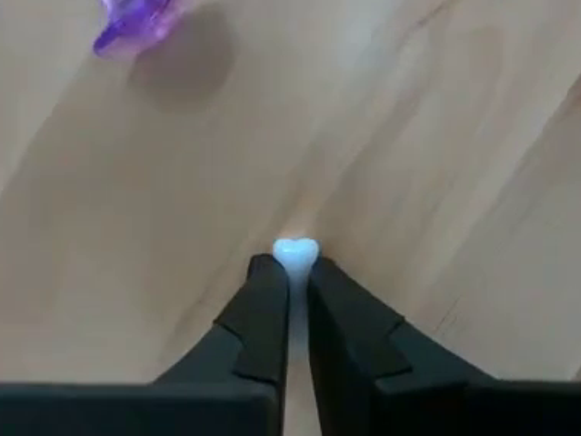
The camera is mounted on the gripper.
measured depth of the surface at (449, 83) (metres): 0.097
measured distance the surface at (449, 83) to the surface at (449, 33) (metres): 0.009
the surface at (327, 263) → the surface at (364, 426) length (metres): 0.040
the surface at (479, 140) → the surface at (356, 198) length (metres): 0.027
